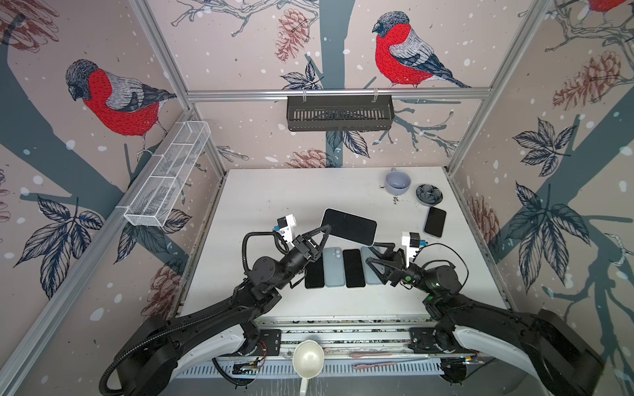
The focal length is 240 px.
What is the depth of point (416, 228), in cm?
102.5
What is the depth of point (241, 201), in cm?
112.9
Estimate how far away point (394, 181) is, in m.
1.147
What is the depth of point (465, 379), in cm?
68.4
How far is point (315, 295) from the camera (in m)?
0.844
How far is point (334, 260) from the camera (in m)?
0.924
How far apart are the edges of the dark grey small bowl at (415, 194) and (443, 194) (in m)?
0.117
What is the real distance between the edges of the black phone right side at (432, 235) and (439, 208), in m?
0.140
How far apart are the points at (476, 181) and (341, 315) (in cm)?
85.2
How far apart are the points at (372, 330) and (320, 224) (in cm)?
41.4
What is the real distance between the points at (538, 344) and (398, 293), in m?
0.450
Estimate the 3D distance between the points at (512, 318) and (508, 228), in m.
0.504
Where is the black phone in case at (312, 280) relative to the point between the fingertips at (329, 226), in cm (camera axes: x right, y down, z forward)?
-5.6, 22.8, 21.3
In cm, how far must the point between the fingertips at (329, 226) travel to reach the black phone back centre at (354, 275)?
32.7
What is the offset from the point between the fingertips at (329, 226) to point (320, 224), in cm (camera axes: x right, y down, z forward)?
-2.4, -0.4, 0.0
